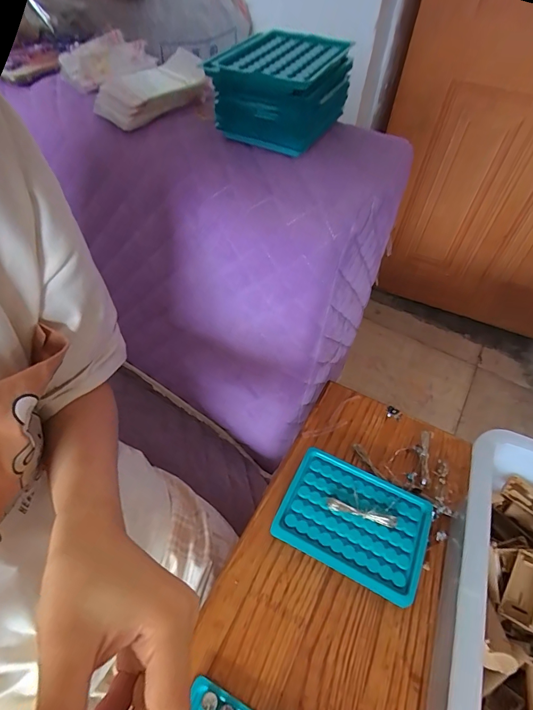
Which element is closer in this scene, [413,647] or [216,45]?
[413,647]

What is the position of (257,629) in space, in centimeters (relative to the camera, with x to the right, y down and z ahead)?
(-0.7, 22.9, 31.8)

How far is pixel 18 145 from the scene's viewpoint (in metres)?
0.21

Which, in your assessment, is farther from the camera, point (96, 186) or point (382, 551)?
point (96, 186)

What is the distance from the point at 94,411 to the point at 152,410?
25.9 cm

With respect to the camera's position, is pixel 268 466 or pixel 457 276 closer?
pixel 268 466

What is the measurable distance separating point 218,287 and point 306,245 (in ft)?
0.38

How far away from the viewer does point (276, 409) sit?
1.554 feet

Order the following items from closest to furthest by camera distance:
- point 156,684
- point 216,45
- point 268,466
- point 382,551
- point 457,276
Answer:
point 156,684 → point 382,551 → point 268,466 → point 216,45 → point 457,276

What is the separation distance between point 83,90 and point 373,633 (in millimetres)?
628

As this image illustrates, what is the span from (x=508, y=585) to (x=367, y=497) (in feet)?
0.42

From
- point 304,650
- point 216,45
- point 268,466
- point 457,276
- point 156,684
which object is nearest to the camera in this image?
point 156,684

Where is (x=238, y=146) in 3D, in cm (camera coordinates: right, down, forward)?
(-2.8, -20.8, 38.1)

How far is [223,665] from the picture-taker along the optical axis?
301mm

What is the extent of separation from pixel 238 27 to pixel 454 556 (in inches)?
43.50

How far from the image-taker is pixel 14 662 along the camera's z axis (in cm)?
26.7

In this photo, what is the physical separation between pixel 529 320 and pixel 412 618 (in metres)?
1.19

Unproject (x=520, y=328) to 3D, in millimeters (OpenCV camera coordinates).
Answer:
(837, -87, 1259)

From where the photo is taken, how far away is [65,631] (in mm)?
163

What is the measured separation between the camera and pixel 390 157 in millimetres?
402

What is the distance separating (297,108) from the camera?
0.33 metres

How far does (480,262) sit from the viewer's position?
1199 mm

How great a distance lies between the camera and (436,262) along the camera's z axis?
1.29 metres
